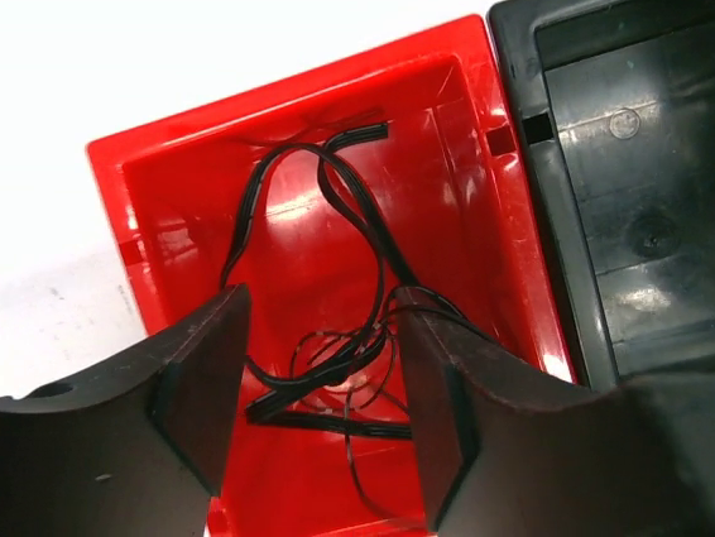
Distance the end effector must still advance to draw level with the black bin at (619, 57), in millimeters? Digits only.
96
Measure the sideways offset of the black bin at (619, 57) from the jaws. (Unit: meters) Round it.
right 0.12
